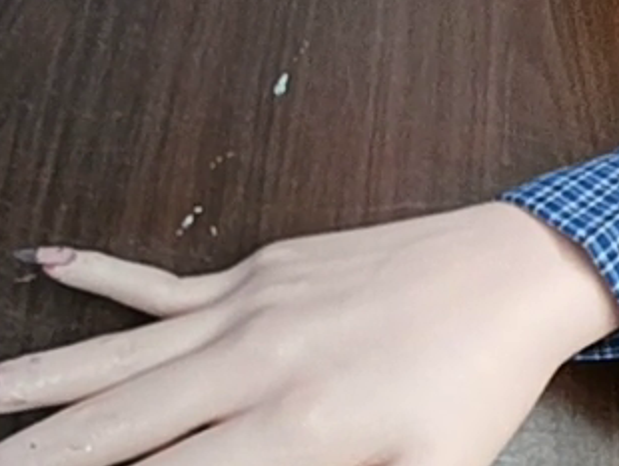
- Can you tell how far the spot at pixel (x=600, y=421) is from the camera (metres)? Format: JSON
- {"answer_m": 0.201}
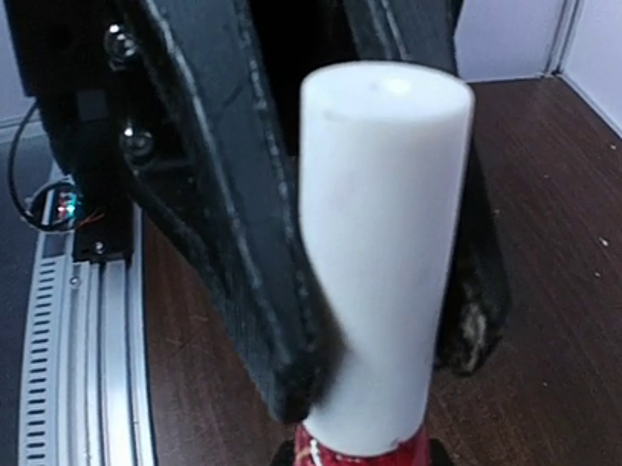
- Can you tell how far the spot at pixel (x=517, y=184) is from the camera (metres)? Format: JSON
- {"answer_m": 0.626}
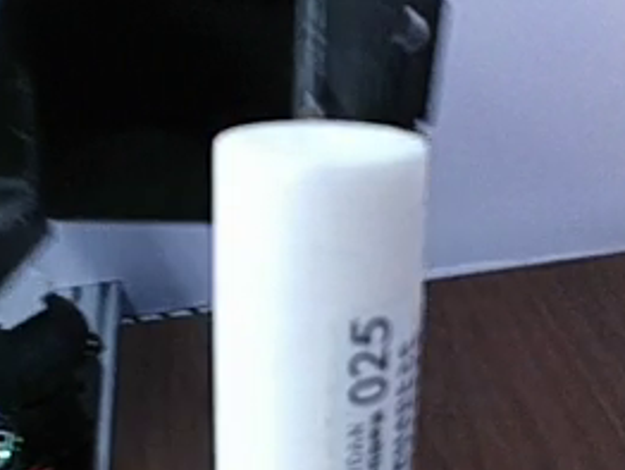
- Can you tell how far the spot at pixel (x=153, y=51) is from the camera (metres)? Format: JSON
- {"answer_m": 0.142}
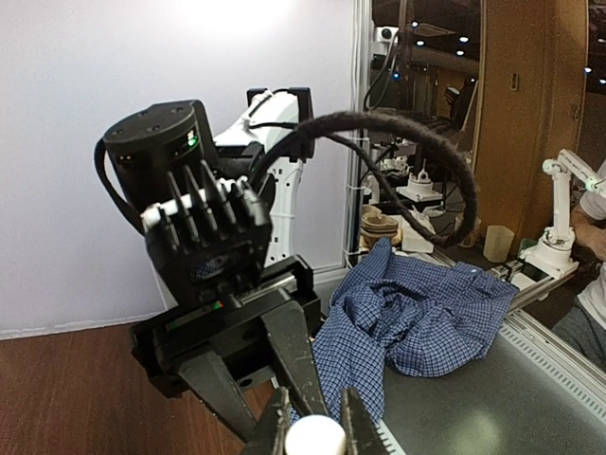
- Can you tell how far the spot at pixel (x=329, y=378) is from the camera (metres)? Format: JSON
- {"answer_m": 0.453}
